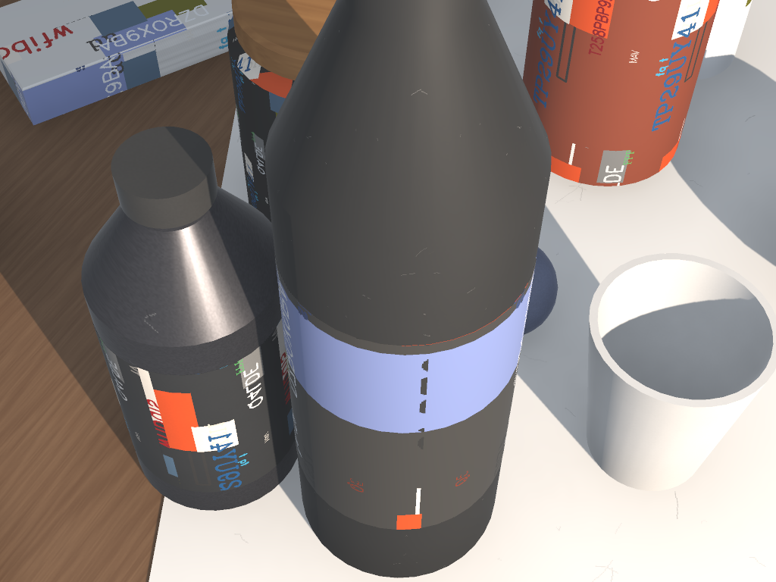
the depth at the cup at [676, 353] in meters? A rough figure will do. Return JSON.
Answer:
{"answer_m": 0.46}
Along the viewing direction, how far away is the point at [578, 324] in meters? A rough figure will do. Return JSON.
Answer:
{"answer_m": 0.50}
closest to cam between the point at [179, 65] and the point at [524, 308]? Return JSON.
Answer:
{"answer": "point at [524, 308]"}
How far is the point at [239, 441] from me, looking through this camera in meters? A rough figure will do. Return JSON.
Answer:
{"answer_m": 0.41}
